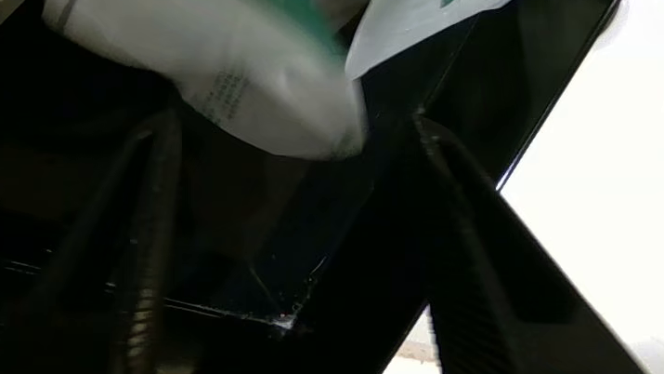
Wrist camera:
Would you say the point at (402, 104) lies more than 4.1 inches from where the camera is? Yes
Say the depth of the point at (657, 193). 24.4 inches
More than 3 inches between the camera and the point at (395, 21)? Yes
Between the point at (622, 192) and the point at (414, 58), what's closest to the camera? The point at (414, 58)
